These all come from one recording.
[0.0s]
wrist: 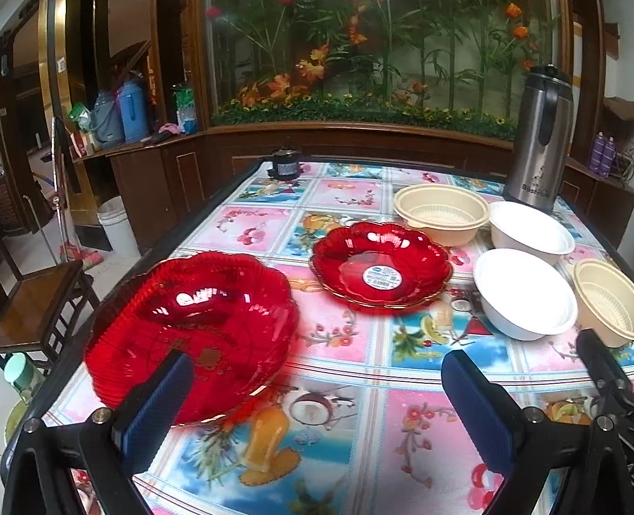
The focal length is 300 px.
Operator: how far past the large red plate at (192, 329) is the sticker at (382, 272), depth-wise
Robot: ~0.080m.
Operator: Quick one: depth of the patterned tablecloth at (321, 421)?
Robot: ~0.211m.
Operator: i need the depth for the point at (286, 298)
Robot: ~0.251m.
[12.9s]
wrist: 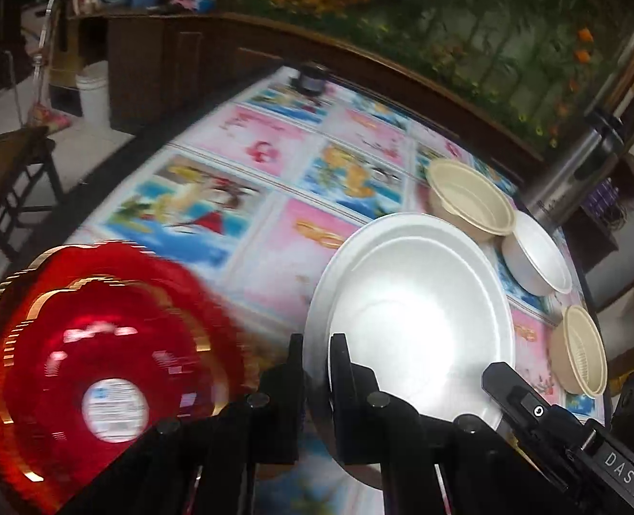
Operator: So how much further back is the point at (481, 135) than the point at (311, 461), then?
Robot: ~0.916m.
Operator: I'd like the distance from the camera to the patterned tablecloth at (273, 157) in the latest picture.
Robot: ~0.335m.
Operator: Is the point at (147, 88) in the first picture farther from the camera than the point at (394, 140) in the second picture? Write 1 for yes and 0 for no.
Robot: 1
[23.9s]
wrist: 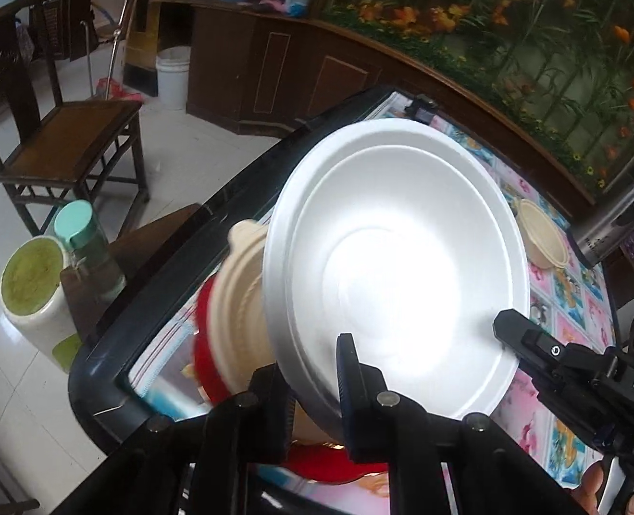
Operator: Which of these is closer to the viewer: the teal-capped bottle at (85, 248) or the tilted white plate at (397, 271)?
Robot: The tilted white plate.
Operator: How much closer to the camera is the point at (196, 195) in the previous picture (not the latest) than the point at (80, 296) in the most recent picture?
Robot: 0.142m.
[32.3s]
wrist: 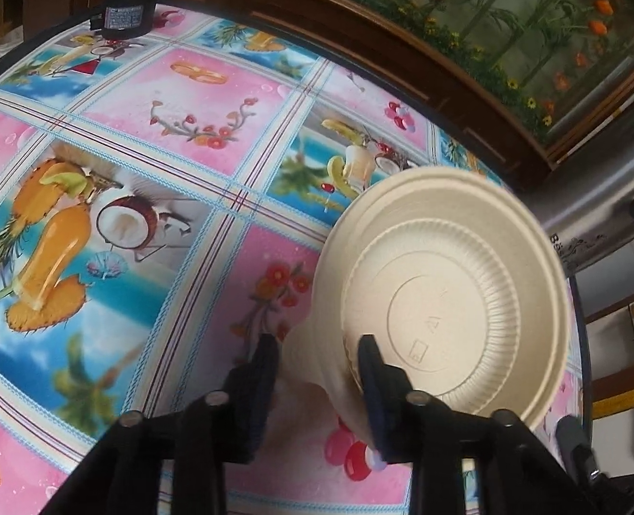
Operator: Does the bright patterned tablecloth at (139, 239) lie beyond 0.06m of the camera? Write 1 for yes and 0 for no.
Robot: 1
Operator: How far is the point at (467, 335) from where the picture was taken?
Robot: ~0.134m.
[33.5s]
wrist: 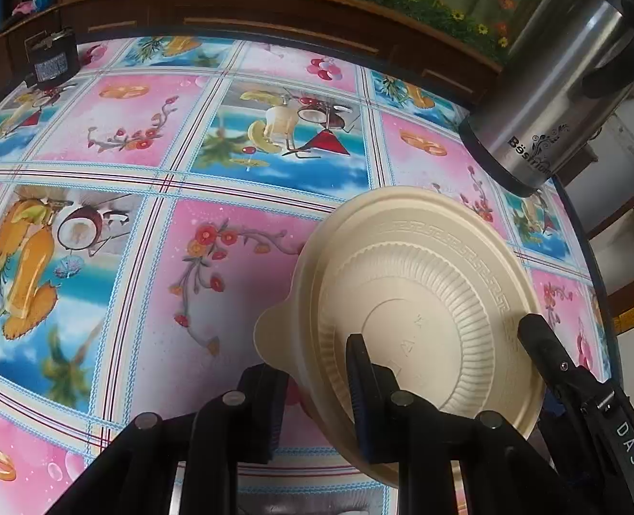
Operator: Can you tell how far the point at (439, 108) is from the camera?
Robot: ~0.311m.
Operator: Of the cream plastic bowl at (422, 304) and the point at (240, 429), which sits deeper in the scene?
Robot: The cream plastic bowl at (422, 304).
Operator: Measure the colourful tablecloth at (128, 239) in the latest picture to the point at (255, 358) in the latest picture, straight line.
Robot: ~0.094m.
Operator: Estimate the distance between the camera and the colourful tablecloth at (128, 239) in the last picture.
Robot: ~0.138m.
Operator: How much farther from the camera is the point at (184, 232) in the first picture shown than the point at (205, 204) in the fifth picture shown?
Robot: 0.295m.
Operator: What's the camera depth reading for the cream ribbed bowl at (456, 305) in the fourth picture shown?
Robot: ~0.139m.
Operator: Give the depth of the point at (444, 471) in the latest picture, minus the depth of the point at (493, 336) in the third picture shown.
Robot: -0.094m.
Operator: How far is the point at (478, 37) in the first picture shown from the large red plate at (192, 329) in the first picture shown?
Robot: ~1.508m.
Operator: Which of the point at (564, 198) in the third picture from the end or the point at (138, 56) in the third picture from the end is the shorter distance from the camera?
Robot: The point at (564, 198) in the third picture from the end.
